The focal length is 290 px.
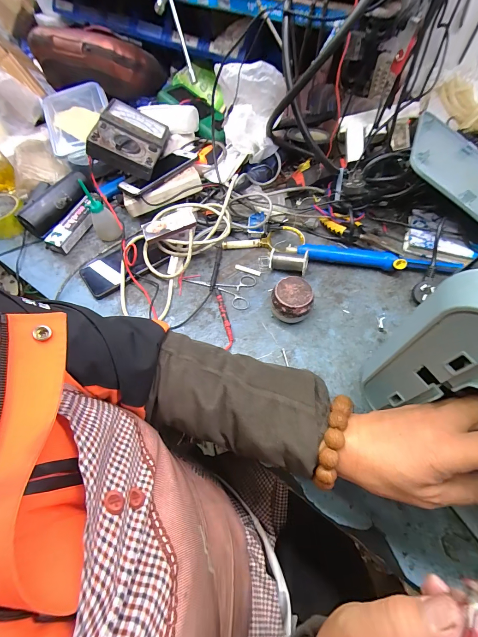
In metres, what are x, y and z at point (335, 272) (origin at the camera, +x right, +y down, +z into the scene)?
(0.171, -0.083, 0.512)

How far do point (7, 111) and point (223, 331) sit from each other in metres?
0.67

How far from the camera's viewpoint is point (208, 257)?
0.54 m

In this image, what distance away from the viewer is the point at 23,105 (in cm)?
60.7

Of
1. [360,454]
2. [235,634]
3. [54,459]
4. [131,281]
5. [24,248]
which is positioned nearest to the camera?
[54,459]

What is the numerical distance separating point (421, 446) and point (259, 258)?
0.38 m

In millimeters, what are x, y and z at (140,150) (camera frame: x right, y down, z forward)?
(-176, -300, 514)

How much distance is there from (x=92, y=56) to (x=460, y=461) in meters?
0.85

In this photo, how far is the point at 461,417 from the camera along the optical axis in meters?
0.24

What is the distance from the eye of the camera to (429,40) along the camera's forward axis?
0.54m

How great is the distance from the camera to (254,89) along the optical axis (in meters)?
0.49

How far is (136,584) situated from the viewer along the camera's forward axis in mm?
191

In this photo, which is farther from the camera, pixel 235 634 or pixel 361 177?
pixel 361 177

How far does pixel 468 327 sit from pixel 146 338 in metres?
0.29

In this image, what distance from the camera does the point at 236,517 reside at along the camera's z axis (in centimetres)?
35.9

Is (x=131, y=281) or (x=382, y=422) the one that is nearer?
(x=382, y=422)

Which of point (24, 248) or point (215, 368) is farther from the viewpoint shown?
point (24, 248)

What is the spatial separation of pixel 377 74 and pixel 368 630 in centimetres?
83.5

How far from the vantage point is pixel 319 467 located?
26.9 centimetres

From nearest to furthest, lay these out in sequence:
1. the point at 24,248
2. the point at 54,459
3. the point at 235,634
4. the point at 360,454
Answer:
1. the point at 54,459
2. the point at 360,454
3. the point at 235,634
4. the point at 24,248

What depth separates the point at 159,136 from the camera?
0.57 meters

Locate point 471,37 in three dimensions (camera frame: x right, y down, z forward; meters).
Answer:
(0.439, -0.531, 0.543)

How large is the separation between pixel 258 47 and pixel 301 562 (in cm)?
84.7
